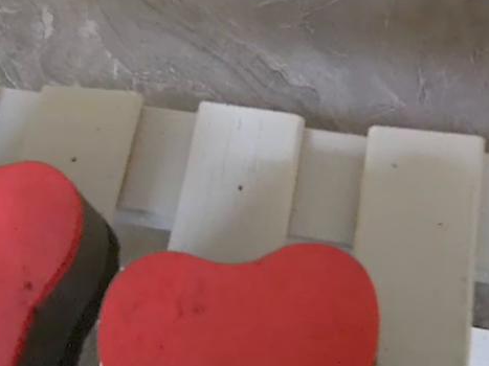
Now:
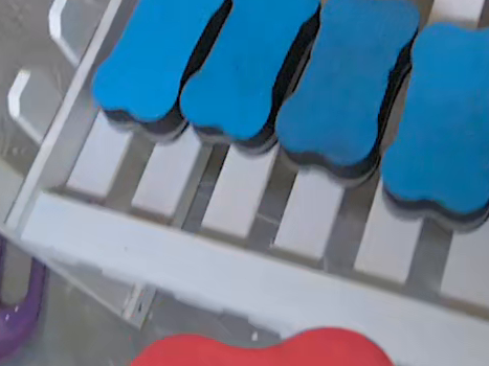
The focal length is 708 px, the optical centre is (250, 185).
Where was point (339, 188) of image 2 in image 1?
out of view
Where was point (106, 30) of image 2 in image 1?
out of view
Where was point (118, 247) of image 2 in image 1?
out of view
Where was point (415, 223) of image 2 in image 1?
out of view
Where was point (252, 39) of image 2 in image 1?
out of view
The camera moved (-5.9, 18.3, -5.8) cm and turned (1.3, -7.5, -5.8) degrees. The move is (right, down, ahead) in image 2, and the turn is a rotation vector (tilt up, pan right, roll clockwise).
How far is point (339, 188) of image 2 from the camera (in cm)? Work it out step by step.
Same point in image 1: out of view, so can't triangulate
Estimated depth ≈ 27.2 cm
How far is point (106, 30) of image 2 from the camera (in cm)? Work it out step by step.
Same point in image 1: out of view, so can't triangulate
Estimated depth ≈ 30.3 cm
